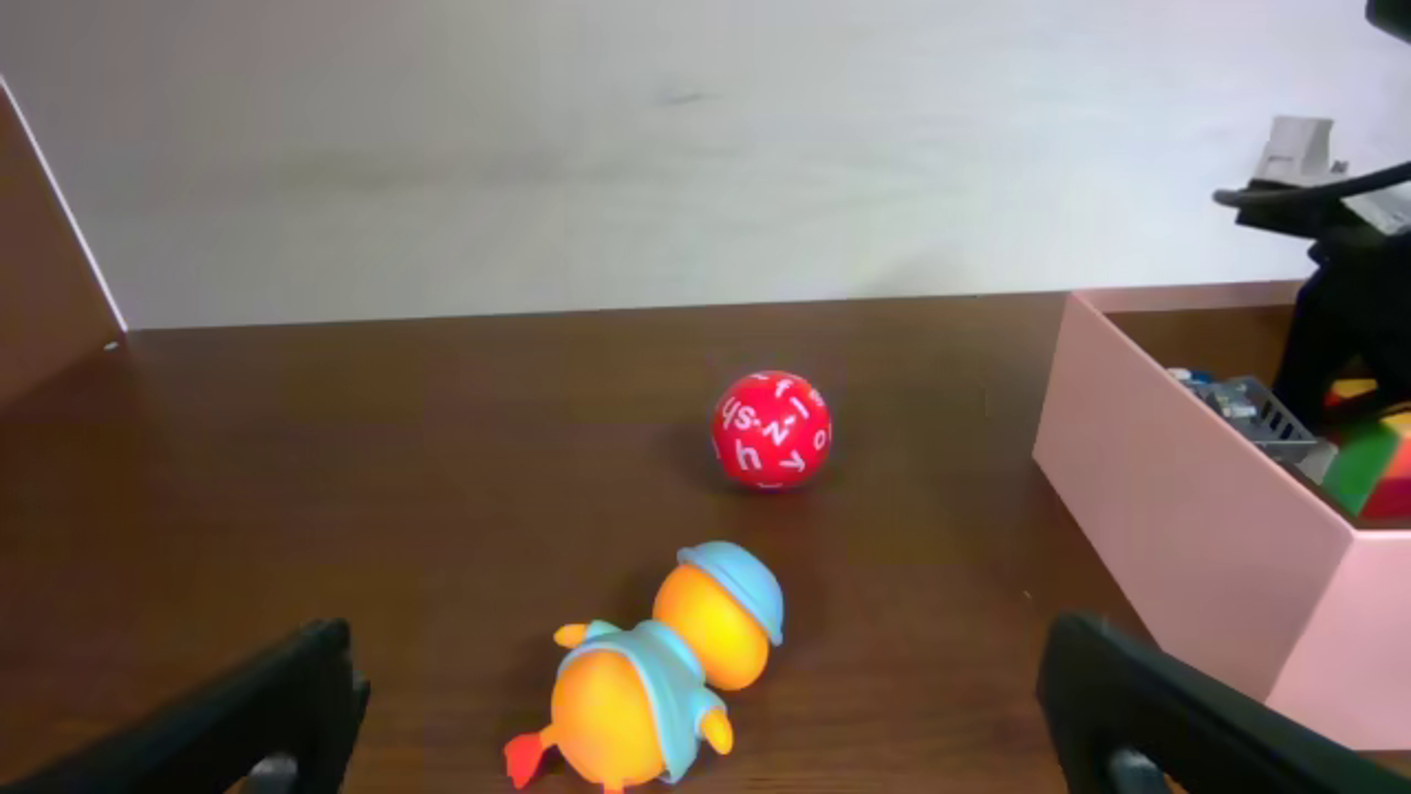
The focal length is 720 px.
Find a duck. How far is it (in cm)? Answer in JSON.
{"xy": [660, 676], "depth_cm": 24.8}
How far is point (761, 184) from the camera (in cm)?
59.1
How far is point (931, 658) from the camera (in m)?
0.300
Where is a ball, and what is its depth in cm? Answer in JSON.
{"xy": [770, 431], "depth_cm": 37.0}
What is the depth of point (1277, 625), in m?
0.228
